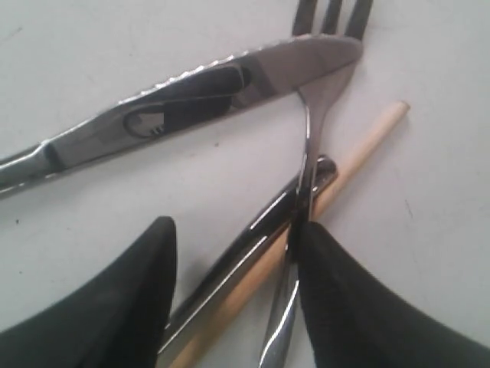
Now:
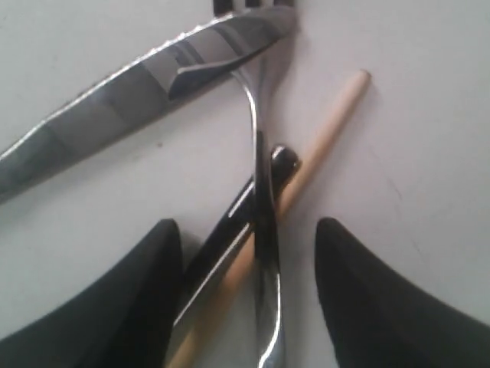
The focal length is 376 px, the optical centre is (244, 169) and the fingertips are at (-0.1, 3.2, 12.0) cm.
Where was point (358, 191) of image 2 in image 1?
[378, 205]
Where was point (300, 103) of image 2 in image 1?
[346, 123]
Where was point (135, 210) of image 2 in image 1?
[182, 203]
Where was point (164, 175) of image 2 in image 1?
[214, 173]
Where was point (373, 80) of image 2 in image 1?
[410, 111]
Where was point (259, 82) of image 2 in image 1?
[317, 99]
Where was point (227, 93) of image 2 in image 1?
[288, 105]
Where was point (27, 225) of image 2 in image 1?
[74, 205]
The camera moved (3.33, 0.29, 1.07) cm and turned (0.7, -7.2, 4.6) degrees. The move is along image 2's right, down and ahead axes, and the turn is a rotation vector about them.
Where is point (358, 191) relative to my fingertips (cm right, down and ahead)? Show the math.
Same point in image 1: (378, 205)
Lens distortion: small
Without the rotation = (378, 205) rotated by (-0.7, 7.2, -4.6) degrees = (437, 198)
Disparity in x = 437 − 358 = 79 px
Pixels from centre = 437 − 244 = 193 px
Depth = (focal length × move right − pixels from centre × move ahead) / disparity = (376 × 3.33 − 193 × 1.07) / 79 = (1252.08 − 206.51) / 79 = 1045.57 / 79 = 13.2 cm
Right of the camera = (x − centre x) × depth / focal length = (358 − 244) × 13.2 / 376 = 4.0 cm
Down from the camera = (y − centre y) × depth / focal length = (191 − 169) × 13.2 / 376 = 0.8 cm
Offset = (right, down, depth) − fingertips = (4.0, 0.8, 13.2) − (-0.1, 3.2, 12.0) = (4.1, -2.4, 1.2) cm
If I closed now, would that point be between the fingertips? no
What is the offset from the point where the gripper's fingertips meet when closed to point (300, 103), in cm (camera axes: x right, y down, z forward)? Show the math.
Same point in image 1: (346, 123)
Lens distortion: small
Without the rotation = (346, 123) rotated by (-0.7, 7.2, -4.6) degrees = (394, 115)
Disparity in x = 394 − 300 = 94 px
Pixels from centre = 394 − 244 = 150 px
Depth = (focal length × move right − pixels from centre × move ahead) / disparity = (376 × 3.33 − 150 × 1.07) / 94 = (1252.08 − 160.5) / 94 = 1091.58 / 94 = 11.6 cm
Right of the camera = (x − centre x) × depth / focal length = (300 − 244) × 11.6 / 376 = 1.7 cm
Down from the camera = (y − centre y) × depth / focal length = (103 − 169) × 11.6 / 376 = -2.0 cm
Offset = (right, down, depth) − fingertips = (1.7, -2.0, 11.6) − (-0.1, 3.2, 12.0) = (1.8, -5.2, -0.4) cm
If I closed now, would that point be between the fingertips? no
